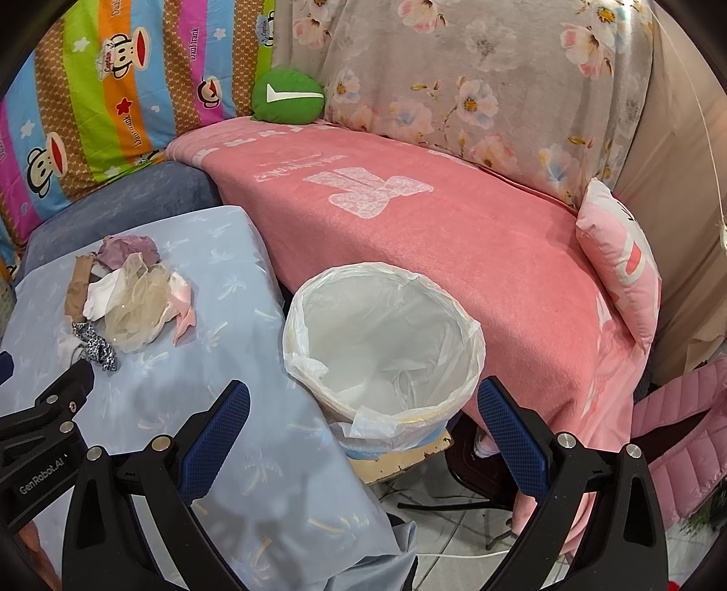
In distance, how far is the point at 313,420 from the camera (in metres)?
0.266

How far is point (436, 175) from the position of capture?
70.5 centimetres

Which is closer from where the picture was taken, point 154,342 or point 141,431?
point 141,431

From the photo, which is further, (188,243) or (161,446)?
(188,243)

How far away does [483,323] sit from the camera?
1.244ft

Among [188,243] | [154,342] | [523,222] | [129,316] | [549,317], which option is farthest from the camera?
[523,222]

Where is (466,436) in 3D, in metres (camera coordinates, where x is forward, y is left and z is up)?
(0.534, -0.217, -0.280)

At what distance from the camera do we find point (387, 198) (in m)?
0.555

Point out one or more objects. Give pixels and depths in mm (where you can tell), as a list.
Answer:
- pink blanket (432, 237): 473 mm
- pink pillow (623, 268)
- green cushion (289, 96): 980 mm
- bin (386, 350): 529 mm

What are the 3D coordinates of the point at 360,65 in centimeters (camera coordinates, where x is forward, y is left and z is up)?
(82.9, 2.2, 97.0)

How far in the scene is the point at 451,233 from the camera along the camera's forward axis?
19.55 inches

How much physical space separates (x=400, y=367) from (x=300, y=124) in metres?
1.165

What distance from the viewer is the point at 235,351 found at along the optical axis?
12.05 inches

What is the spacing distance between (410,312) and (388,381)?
6.82 inches

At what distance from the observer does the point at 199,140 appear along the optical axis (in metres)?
0.795

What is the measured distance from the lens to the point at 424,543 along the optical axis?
68.5cm

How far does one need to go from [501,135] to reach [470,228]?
1.702 feet

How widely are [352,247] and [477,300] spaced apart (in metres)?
0.224
